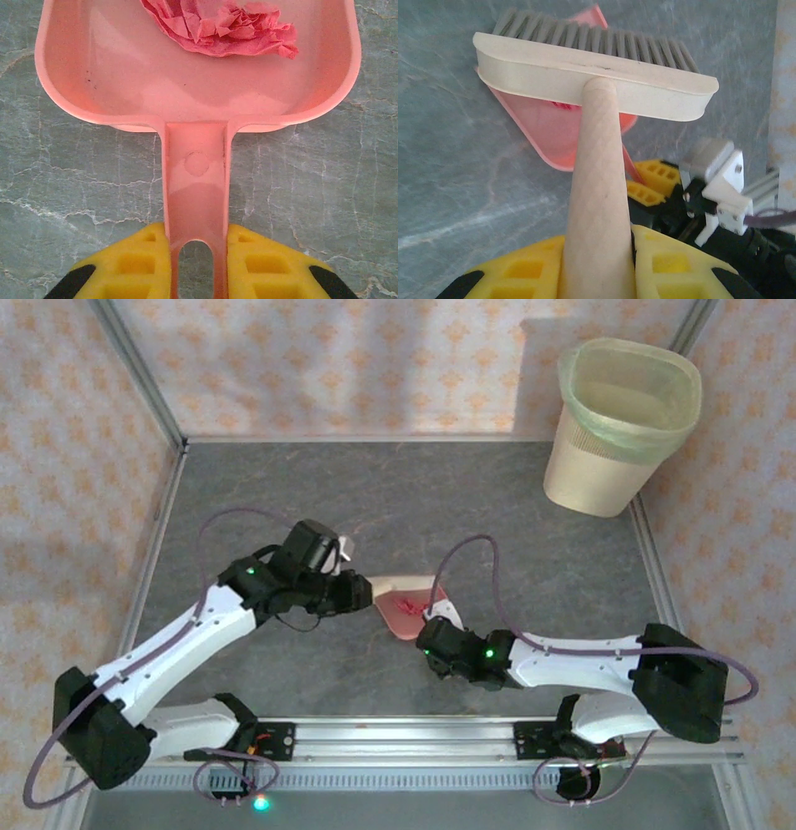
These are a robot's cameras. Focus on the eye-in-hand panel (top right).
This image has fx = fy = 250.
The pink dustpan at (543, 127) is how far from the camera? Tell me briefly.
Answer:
25.1 cm from the camera.
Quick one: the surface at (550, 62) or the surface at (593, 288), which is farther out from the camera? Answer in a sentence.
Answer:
The surface at (550, 62) is the more distant one.
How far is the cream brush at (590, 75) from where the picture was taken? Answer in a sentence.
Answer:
Its depth is about 14.2 cm.
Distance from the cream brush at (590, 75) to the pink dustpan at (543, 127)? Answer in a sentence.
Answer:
I get 12.1 cm.
